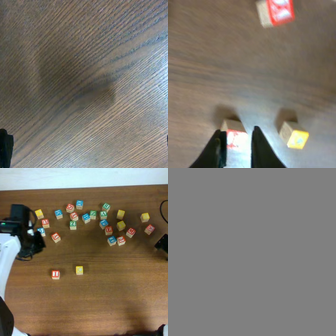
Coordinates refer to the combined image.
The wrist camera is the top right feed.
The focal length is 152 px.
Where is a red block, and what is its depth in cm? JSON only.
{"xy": [276, 11], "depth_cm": 17.5}
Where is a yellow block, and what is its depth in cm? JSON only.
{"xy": [295, 138], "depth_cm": 23.9}
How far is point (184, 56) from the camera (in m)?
0.200
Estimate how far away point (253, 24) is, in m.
0.205
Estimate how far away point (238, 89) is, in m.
0.228
